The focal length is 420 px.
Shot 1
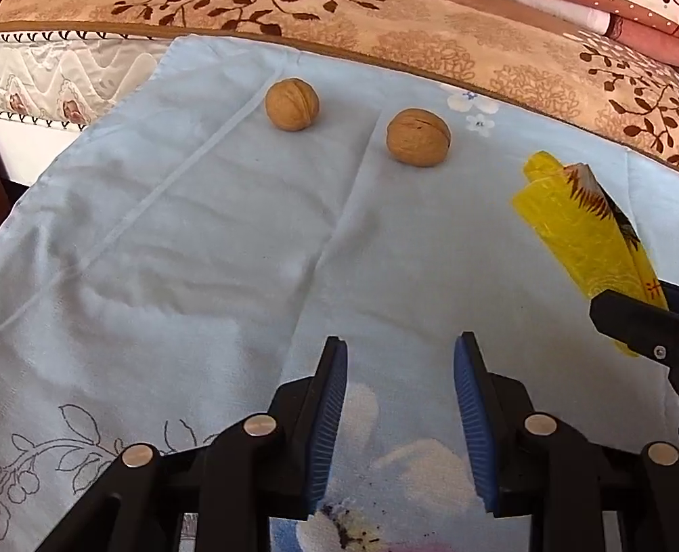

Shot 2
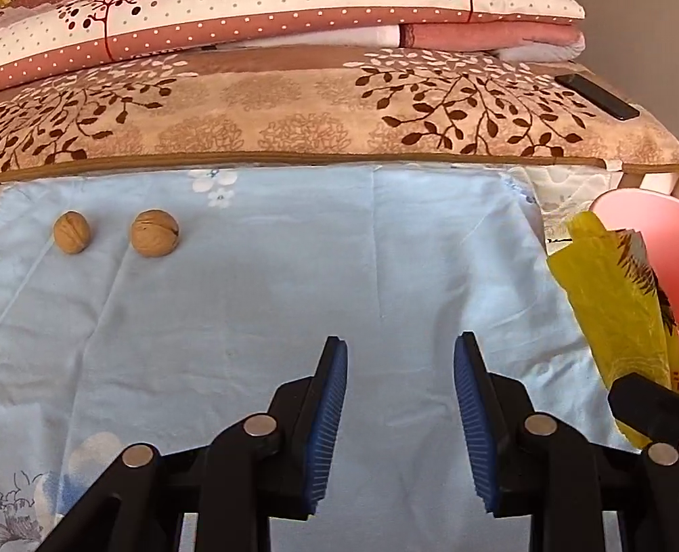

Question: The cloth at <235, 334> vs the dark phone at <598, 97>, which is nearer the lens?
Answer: cloth

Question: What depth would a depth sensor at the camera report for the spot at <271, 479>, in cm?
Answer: 7

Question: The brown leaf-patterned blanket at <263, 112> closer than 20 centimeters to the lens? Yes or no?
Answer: no

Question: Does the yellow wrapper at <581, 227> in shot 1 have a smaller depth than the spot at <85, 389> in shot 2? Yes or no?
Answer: yes

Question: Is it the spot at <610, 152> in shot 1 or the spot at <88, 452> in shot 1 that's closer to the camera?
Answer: spot at <88, 452> in shot 1

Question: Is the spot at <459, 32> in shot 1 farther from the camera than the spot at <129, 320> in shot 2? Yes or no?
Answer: yes

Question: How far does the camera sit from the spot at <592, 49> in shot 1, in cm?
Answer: 42

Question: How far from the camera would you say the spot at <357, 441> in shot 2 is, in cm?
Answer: 21

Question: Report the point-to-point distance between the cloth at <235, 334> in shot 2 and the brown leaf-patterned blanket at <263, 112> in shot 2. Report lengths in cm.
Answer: 31

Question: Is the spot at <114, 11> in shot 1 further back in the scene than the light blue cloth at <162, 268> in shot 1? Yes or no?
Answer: yes

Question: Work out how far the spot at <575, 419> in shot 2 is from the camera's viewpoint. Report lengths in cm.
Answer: 21

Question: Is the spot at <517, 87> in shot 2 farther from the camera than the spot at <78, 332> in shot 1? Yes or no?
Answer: yes

